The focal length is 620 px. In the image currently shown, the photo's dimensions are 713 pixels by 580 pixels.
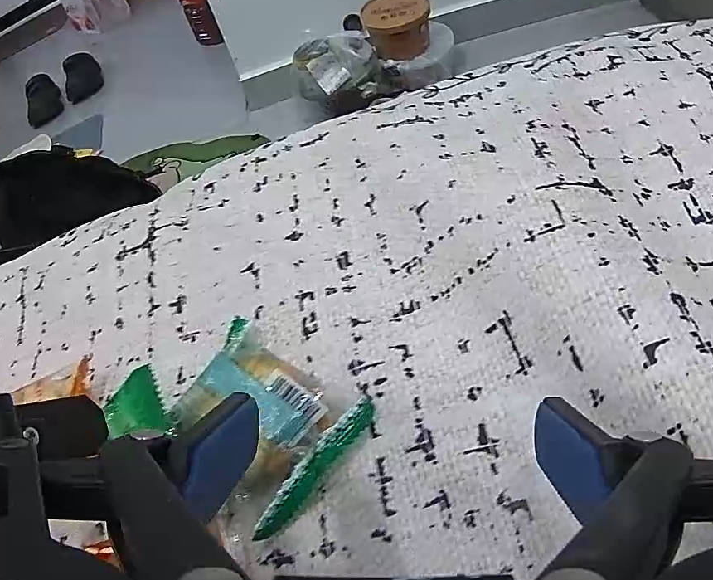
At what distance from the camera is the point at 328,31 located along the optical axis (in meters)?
1.22

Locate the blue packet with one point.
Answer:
[262,391]

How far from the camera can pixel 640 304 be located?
0.18m

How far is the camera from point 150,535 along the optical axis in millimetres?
67

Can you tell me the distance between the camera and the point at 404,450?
0.664ft

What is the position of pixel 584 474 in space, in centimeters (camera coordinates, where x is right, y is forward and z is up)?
(4.0, 10.2, -3.3)

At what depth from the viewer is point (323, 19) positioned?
1.20 m

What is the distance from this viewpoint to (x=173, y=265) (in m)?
0.30

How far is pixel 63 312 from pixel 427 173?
0.20m

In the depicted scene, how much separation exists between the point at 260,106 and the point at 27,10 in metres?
2.10

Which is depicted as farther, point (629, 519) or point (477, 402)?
point (477, 402)

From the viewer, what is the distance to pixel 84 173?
40.23 inches

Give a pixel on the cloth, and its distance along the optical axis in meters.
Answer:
[627,250], 0.199 meters

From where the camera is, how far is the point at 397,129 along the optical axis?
11.66 inches

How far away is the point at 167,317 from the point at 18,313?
0.12 m

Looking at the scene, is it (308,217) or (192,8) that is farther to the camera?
(192,8)

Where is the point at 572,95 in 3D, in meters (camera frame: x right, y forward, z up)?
(0.103, 0.274, 0.093)

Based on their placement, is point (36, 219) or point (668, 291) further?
point (36, 219)

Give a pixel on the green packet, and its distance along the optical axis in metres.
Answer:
(320, 465), 0.201 metres

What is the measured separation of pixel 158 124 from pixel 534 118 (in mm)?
1289
